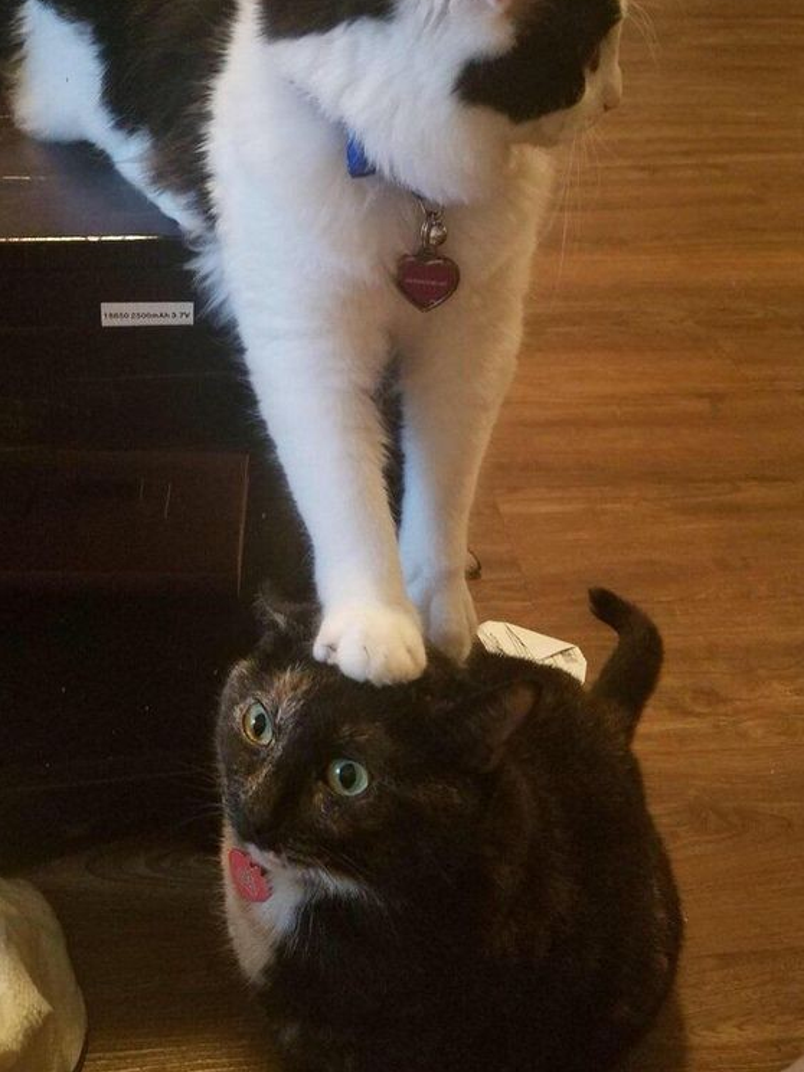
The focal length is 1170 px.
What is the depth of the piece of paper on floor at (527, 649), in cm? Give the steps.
Opposite edges: (477, 630), (587, 667)
Physical size ≈ 13.3 cm
Size in pixels = √((587 - 477)² + (667 - 630)²) = 116 px
Distance from the camera = focal length × physical size / size in pixels = 1170 × 13.3 / 116 = 134.1 cm
